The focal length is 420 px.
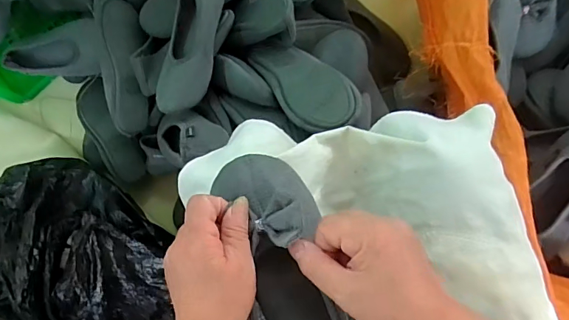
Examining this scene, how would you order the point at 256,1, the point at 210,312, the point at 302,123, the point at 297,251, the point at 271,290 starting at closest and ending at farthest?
the point at 210,312
the point at 297,251
the point at 271,290
the point at 302,123
the point at 256,1

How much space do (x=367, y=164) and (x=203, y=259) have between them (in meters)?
0.225

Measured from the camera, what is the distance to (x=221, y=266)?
1.000 ft

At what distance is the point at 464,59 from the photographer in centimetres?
60.5

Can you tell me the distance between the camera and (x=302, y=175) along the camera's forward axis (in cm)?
42.8

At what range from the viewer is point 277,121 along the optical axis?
0.658 metres

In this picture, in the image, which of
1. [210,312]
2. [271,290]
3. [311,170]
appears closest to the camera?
[210,312]

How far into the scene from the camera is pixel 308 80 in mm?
629

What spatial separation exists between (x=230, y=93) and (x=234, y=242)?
1.306ft

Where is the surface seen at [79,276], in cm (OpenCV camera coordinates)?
(-28.8, 16.3, 54.3)

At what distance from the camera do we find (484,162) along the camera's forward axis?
1.346 feet

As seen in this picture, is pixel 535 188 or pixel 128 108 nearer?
pixel 535 188

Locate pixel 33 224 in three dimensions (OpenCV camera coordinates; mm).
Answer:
(-397, 101, 608)

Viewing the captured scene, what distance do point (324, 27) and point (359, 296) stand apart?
0.565m

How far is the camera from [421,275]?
11.82 inches

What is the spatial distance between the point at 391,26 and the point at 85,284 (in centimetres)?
71.8

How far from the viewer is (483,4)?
25.02 inches

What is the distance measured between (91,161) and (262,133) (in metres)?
0.544

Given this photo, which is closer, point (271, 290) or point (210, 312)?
point (210, 312)

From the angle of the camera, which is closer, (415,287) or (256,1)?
(415,287)

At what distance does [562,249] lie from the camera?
26.20 inches

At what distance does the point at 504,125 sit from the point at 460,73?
0.302 feet

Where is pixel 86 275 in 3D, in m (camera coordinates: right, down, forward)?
(-0.283, 0.165, 0.555)
